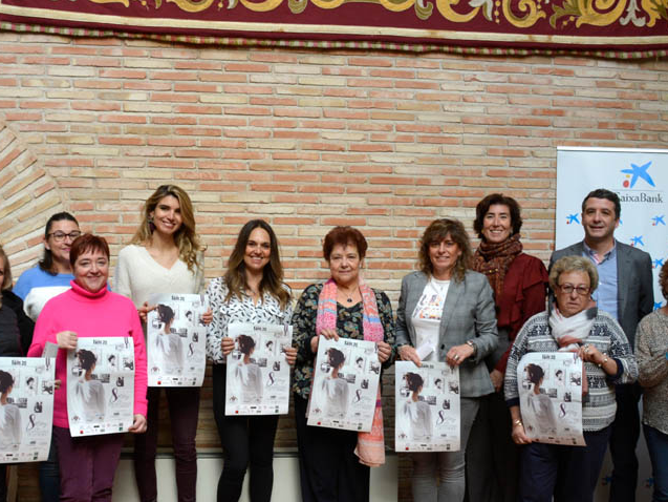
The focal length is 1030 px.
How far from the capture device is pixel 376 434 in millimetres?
5240

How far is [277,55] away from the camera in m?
6.03

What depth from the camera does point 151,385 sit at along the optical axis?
503cm

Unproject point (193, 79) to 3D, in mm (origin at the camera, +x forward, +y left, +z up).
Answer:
(5928, 801, 975)

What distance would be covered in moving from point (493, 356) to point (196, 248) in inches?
64.9

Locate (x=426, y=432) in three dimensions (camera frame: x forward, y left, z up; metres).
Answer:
(5.12, -0.46, -0.90)

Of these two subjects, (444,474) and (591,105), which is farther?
(591,105)

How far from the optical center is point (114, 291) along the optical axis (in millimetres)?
5327

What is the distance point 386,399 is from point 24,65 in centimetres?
277

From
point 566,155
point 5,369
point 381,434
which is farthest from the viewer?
point 566,155

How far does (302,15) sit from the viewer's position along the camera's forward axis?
19.7 ft

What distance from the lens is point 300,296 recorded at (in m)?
5.46

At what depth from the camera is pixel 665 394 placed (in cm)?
509

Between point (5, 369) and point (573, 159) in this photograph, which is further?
point (573, 159)

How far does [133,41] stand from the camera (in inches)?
231

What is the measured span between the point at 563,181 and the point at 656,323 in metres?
1.39

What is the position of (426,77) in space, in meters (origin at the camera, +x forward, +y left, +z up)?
(6.18, -0.55, 1.03)

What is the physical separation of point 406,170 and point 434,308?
1.19m

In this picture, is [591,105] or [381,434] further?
[591,105]

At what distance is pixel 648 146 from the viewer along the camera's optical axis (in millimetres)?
6400

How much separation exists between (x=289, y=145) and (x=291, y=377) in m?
1.41

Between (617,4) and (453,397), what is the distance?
2785 millimetres

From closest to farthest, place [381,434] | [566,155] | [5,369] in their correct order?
1. [5,369]
2. [381,434]
3. [566,155]
